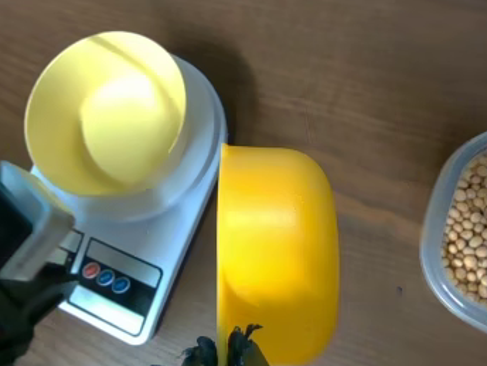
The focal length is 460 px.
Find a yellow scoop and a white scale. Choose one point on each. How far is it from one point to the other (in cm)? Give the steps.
Yellow scoop: at (105, 112), depth: about 35.9 cm
White scale: at (126, 243), depth: about 35.5 cm
Difference across the image: about 10.3 cm
Depth difference = 35.9 - 35.5 = 0.4 cm
Distance = sqrt(difference across the image^2 + depth difference^2) = sqrt(10.3^2 + 0.4^2) = 10.3 cm
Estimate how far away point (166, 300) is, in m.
0.35
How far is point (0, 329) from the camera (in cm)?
21.6
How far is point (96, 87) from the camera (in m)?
0.36
